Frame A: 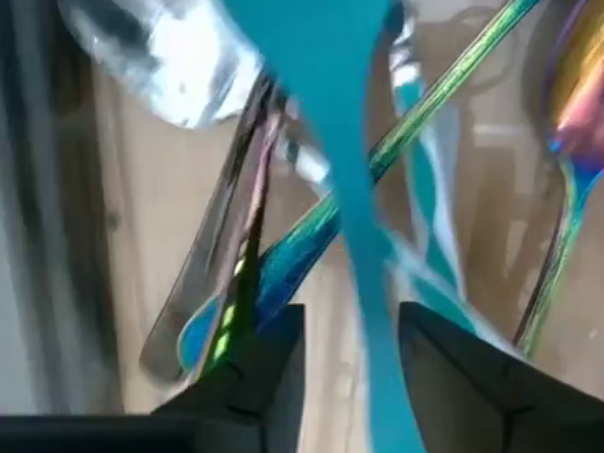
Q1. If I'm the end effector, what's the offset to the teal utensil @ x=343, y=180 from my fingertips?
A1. Left by 0.003 meters, up by 0.035 meters, back by 0.007 meters.

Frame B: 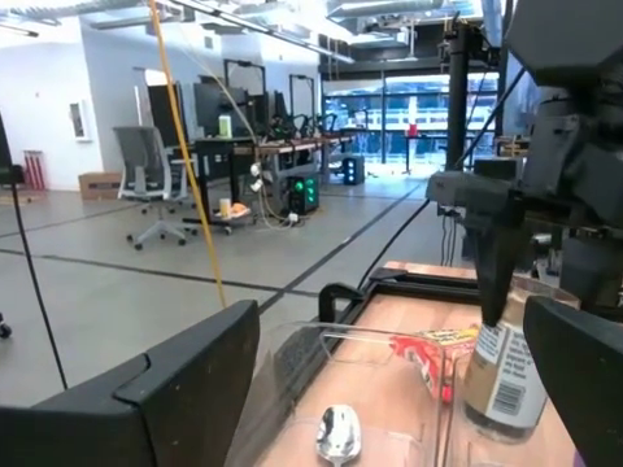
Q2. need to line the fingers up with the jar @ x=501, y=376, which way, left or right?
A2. Right.

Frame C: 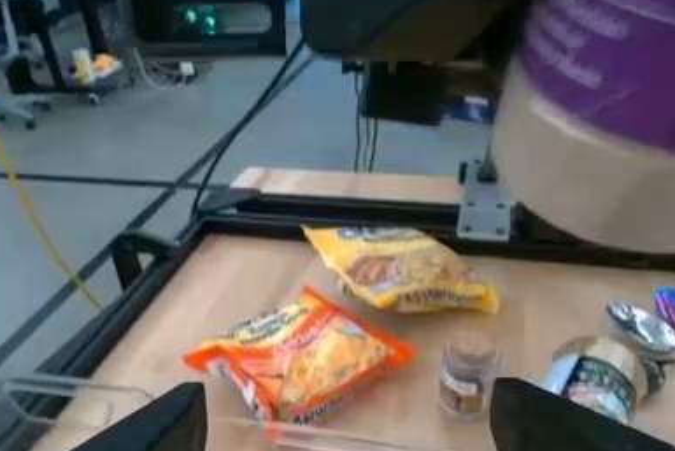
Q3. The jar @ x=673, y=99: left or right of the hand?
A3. Right.

